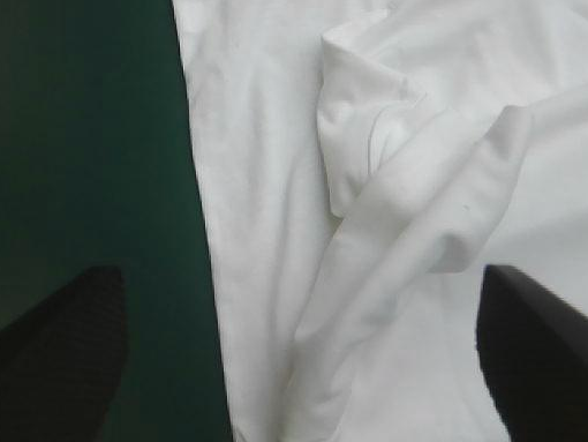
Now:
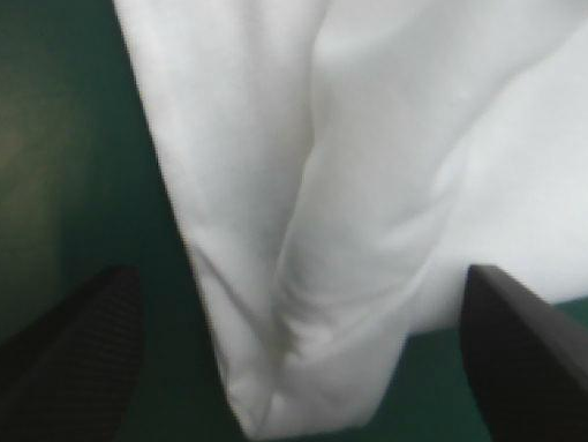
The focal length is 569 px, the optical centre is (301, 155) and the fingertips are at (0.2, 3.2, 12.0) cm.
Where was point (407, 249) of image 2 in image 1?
[327, 417]
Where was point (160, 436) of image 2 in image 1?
out of view
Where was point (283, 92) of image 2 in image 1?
[281, 354]
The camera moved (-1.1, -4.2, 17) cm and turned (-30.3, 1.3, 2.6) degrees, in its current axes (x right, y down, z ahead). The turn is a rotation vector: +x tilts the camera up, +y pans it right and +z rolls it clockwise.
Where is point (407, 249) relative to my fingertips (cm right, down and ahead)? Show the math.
Match in image 1: (327, 417)
Lens distortion: small
Corrected for the turn = (327, 417) rotated by (30.3, -1.3, -2.6) degrees = (316, 98)
Parallax in y = 98 - 249 = -151 px
Pixels from centre = 98 - 155 = -57 px
Depth = (focal length * move down - pixels from centre * move ahead) / parallax = (569 * (-4.2) - (-57) * 17) / (-151) = (-2389.8 - (-969)) / (-151) = -1420.8 / (-151) = 9.4 cm
Right of the camera = (x - centre x) * depth / focal length = (407 - 301) * 9.4 / 569 = 1.8 cm
Down from the camera = (y - centre y) * depth / focal length = (249 - 155) * 9.4 / 569 = 1.6 cm
From the fingertips = (right, down, depth) - fingertips = (1.8, 1.6, 9.4) - (0.2, 3.2, 12.0) = (1.6, -1.6, -2.6) cm
If I closed now, would that point be between the fingertips? no
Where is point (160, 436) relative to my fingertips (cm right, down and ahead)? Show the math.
Match in image 1: out of view, so can't triangulate
Estimated depth ~ 13.0 cm
Right of the camera = (x - centre x) * depth / focal length = (160 - 301) * 13.0 / 569 = -3.2 cm
Down from the camera = (y - centre y) * depth / focal length = (436 - 155) * 13.0 / 569 = 6.4 cm
From the fingertips = (right, down, depth) - fingertips = (-3.2, 6.4, 13.0) - (0.2, 3.2, 12.0) = (-3.4, 3.2, 1.0) cm
If I closed now, would that point be between the fingertips? no
